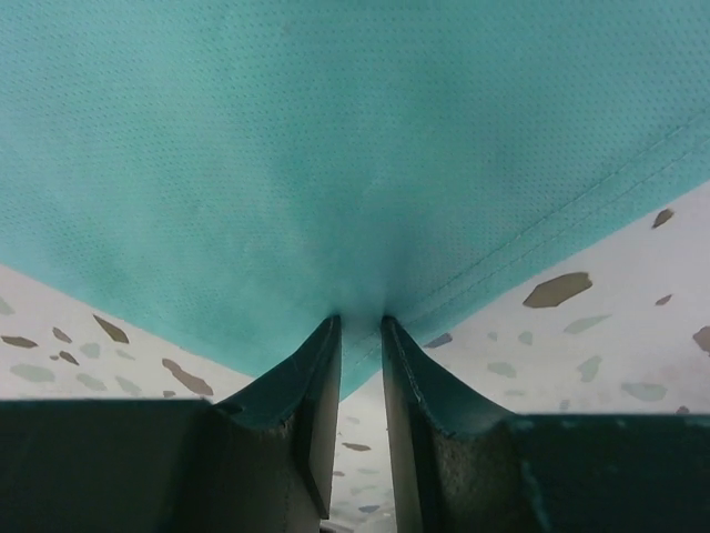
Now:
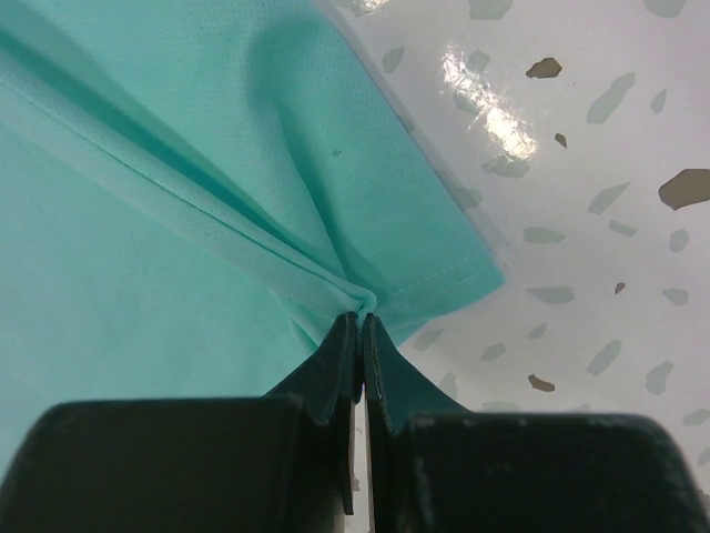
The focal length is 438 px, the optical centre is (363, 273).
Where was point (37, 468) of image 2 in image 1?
on the gripper
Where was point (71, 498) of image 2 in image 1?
on the gripper
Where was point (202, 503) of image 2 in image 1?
on the gripper
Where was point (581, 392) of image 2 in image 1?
out of view
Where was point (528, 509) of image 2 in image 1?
on the gripper
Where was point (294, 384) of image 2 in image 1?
on the gripper
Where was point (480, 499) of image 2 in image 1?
on the gripper
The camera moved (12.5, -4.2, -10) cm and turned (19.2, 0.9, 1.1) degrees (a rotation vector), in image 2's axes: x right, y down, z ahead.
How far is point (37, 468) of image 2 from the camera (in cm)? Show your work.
Match in image 1: it moves with the camera, so can't triangulate
Depth ≈ 3.1 cm
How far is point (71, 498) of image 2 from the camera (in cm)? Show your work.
Match in image 1: it moves with the camera, so can't triangulate
Depth ≈ 3.0 cm
